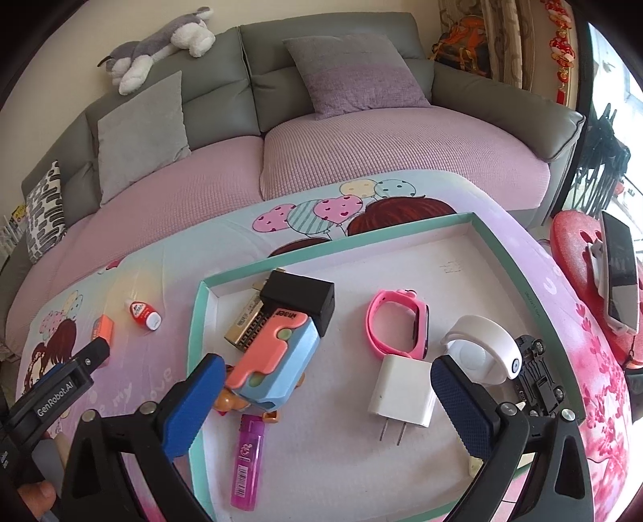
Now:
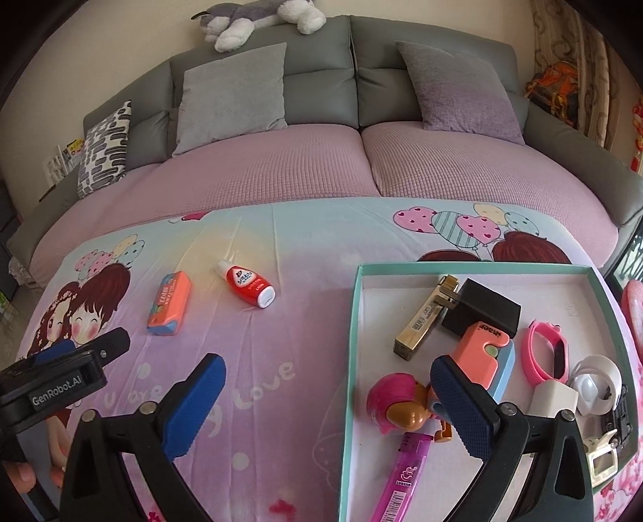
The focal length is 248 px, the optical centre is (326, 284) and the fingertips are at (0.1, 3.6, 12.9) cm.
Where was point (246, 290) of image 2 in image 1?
[140, 319]
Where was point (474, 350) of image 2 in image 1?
[264, 338]
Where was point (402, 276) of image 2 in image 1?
[240, 279]
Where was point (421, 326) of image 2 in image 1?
[244, 321]
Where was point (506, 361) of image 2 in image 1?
[298, 342]
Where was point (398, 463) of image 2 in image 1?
[239, 442]
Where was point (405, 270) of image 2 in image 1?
[241, 274]
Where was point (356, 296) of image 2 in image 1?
[197, 308]
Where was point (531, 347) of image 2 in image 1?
[370, 320]
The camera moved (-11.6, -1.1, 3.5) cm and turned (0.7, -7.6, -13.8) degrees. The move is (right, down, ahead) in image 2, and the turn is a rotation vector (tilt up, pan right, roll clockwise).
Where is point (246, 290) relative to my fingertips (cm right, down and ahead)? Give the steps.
Same point in image 1: (140, 319)
Lens distortion: too large to triangulate
Depth by eye ≈ 21.6 cm
Right of the camera ≈ -7.2 cm
Down from the camera ≈ 0.5 cm
From the fingertips = (right, down, depth) - fingertips = (-7.2, 0.5, 21.6) - (0.1, 3.6, 12.9) = (-7.3, -3.1, 8.7) cm
If I closed now, would that point be between the fingertips? no
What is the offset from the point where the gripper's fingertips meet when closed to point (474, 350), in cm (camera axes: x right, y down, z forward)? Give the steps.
Same point in image 1: (264, 338)
Lens distortion: too large to triangulate
Depth by eye ≈ 12.7 cm
Right of the camera ≈ 9.0 cm
Down from the camera ≈ 4.0 cm
From the fingertips = (right, down, depth) - fingertips = (9.0, 4.0, 12.7) - (0.1, 3.6, 12.9) = (8.9, 0.4, -0.2) cm
If I closed now, would that point be between the fingertips? no
